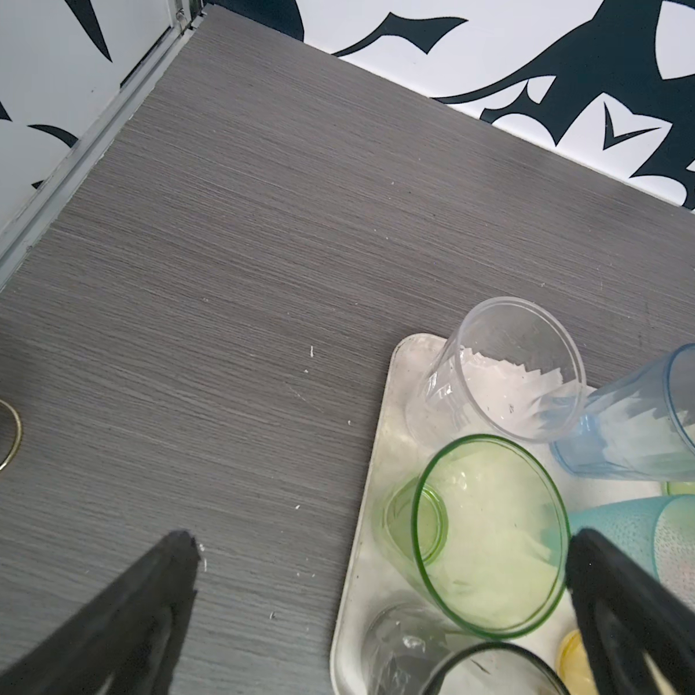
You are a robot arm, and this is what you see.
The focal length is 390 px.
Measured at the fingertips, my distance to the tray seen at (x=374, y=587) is 0.224 m.
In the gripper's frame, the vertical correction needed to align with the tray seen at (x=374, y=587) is 0.194 m down.
